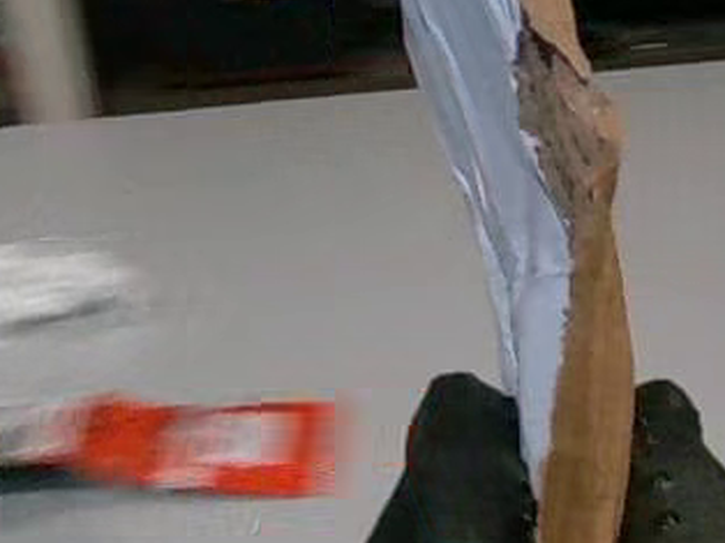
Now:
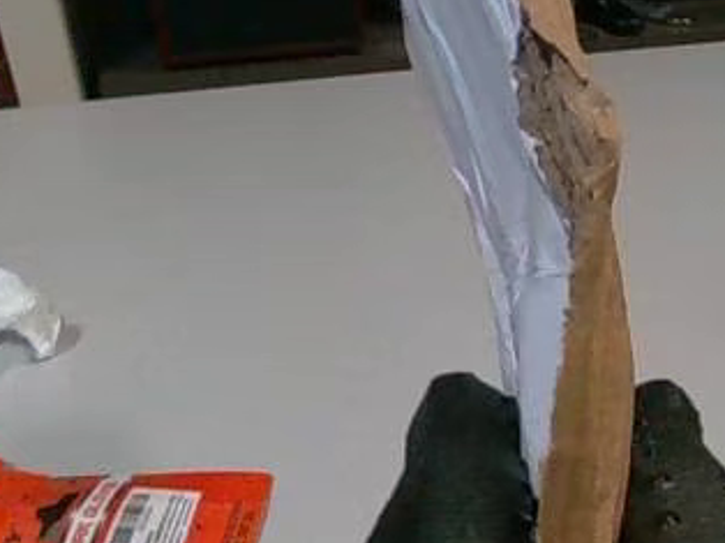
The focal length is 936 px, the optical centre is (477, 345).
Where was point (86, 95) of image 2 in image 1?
[102, 113]
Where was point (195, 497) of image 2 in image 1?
[283, 418]
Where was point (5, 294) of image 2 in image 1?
[90, 272]
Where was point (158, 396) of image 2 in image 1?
[239, 348]
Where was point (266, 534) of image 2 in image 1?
[350, 445]
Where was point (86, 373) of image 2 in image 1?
[173, 332]
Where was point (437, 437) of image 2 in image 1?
on the gripper
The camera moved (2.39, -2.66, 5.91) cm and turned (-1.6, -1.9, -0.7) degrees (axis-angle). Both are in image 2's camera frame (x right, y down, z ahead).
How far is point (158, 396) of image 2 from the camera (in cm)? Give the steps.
In image 1: (239, 348)
Lens distortion: small
Corrected for the turn = (239, 348) rotated by (1.6, 1.9, 0.7) degrees = (272, 319)
Parallax in x = 272 - 158 = 114 px
Pixels from centre = 272 - 477 = -205 px
Depth = (focal length * move right - pixels from centre * move ahead) / parallax = (936 * 2.39 - (-205) * 5.91) / 114 = (2237.04 - (-1211.55)) / 114 = 3448.59 / 114 = 30.3 cm
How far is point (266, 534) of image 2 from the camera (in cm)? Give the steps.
In image 1: (350, 445)
Lens distortion: small
Corrected for the turn = (350, 445) rotated by (1.6, 1.9, 0.7) degrees = (381, 417)
Parallax in y = 417 - 534 = -117 px
Pixels from centre = 417 - 345 = 72 px
Depth = (focal length * move down - pixels from centre * move ahead) / parallax = (936 * (-2.66) - 72 * 5.91) / (-117) = (-2489.76 - 425.52) / (-117) = -2915.28 / (-117) = 24.9 cm
